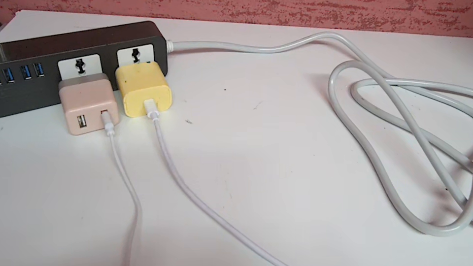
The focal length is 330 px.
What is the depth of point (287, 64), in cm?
39.6
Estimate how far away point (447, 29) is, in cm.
50.1
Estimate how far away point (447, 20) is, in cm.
49.2
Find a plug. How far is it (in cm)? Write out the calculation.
Pixel: (87, 98)
Opposite edges: (82, 77), (95, 130)
Apparent size = √((95 − 82)² + (130 − 77)²) = 55 px
Real size ≈ 4.6 cm
Distance = focal length × real size / apparent size = 330 × 4.6 / 55 = 27.6 cm
